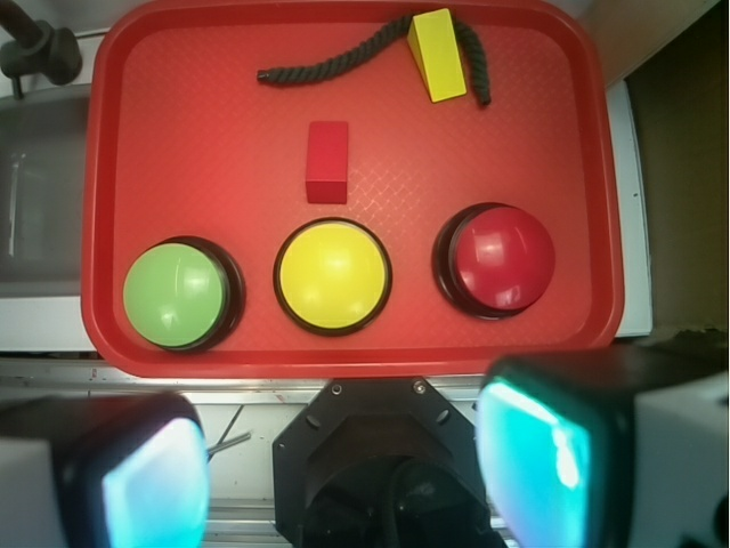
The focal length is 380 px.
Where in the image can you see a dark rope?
[332, 66]

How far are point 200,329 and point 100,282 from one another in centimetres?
9.4

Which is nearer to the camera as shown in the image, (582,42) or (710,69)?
(710,69)

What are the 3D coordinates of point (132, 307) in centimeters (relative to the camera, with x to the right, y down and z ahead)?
(-14.6, 1.9, 25.3)

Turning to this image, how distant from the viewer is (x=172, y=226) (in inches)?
11.27

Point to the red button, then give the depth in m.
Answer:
[496,258], 0.255 m

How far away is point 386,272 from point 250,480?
0.612ft

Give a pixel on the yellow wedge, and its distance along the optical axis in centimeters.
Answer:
[438, 55], 28.2 centimeters

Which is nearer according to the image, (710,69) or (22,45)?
(710,69)

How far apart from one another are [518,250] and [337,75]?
0.636 ft

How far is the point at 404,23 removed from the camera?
0.291 metres

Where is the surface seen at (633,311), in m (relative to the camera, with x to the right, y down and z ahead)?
(0.237, 0.026, 0.296)

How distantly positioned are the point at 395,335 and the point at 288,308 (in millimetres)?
83

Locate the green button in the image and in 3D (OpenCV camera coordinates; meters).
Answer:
[176, 296], at (-0.115, 0.011, 0.251)

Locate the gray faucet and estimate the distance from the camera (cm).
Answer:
(33,53), 26.3 cm

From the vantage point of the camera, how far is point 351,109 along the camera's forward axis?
29.4 cm

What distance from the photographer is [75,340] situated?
0.928ft

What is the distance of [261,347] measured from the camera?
0.282m

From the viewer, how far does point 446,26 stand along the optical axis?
0.276 meters

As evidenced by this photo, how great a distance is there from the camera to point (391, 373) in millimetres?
268

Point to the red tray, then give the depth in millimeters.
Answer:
(184,137), 290 millimeters

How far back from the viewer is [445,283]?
0.275 metres
